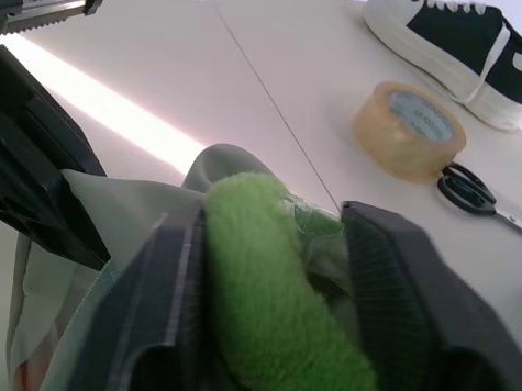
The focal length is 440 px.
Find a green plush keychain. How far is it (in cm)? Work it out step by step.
Pixel: (273, 289)
Edge pixels: (223, 357), (329, 306)
Apparent size = sqrt((329 - 223)^2 + (357 - 306)^2) = 118 px
Actual size ≈ 2.1 cm
Depth = focal length * actual size / apparent size = 440 * 2.1 / 118 = 7.8 cm
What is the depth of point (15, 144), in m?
0.120
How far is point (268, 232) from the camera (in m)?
0.084
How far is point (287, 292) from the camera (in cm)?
7.5
